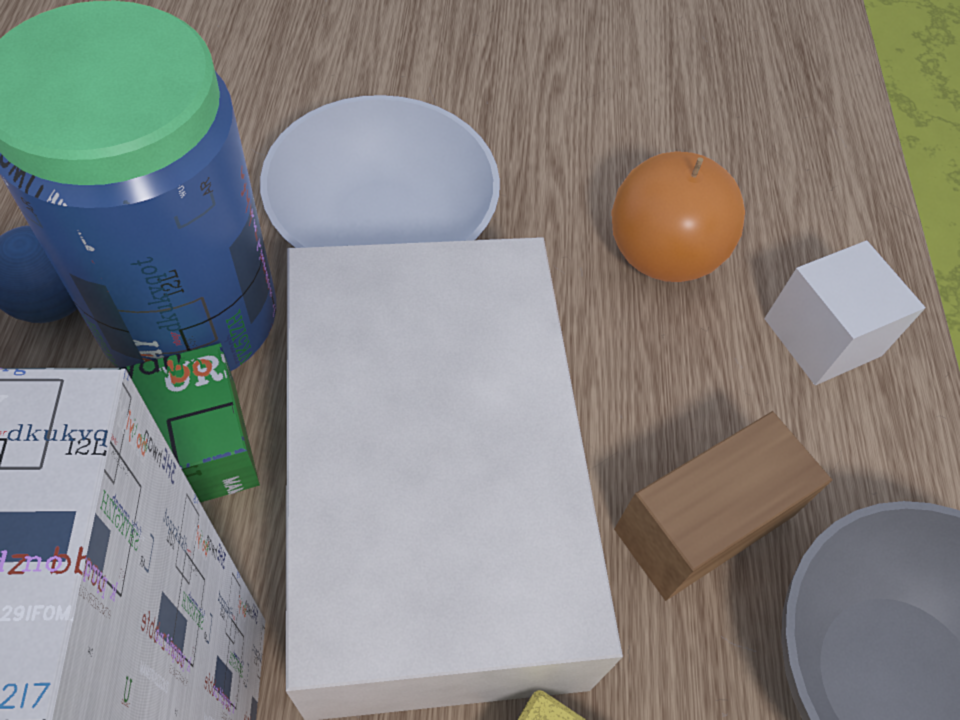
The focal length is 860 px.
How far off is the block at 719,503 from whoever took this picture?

roughly 32.3cm

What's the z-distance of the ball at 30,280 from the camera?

roughly 35.7cm

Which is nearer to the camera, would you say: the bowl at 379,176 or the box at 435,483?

the box

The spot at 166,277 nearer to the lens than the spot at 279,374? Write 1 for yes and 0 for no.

1

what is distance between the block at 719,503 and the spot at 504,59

roughly 30.2cm

